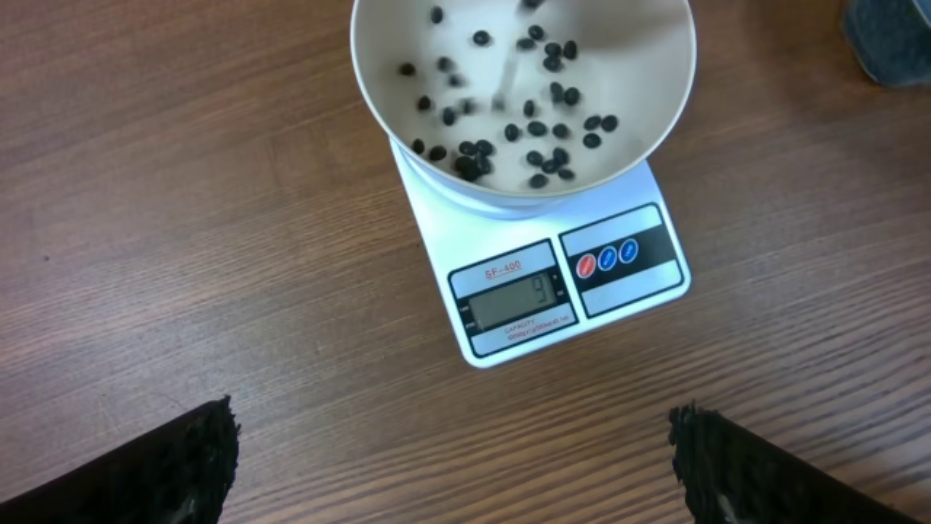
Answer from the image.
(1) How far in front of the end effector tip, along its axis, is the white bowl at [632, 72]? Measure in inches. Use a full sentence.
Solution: In the pointing direction, the distance still to close between the jaws and the white bowl at [632, 72] is 8.5 inches.
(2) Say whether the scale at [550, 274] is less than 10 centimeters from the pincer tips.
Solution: No
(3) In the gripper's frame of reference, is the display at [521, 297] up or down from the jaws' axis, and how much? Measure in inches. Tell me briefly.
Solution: Move 2.9 inches down.
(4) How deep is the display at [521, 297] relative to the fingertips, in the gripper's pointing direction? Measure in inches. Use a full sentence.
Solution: The approach-axis offset between the TCP and the display at [521, 297] is 7.1 inches.
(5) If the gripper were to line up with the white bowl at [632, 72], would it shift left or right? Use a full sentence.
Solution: With the gripper as reference, the white bowl at [632, 72] sits to the right.
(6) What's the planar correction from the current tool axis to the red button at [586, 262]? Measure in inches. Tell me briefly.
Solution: Go 2.9 inches right and 2.2 inches down.
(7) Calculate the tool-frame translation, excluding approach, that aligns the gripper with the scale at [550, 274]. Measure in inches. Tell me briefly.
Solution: You'd move 2.0 inches right and 2.4 inches down.
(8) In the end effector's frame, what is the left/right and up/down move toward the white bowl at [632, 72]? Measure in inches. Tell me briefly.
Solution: You'd move 3.7 inches right and 2.1 inches up.
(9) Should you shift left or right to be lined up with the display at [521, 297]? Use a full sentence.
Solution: The lateral correction needed for the display at [521, 297] is to the right.
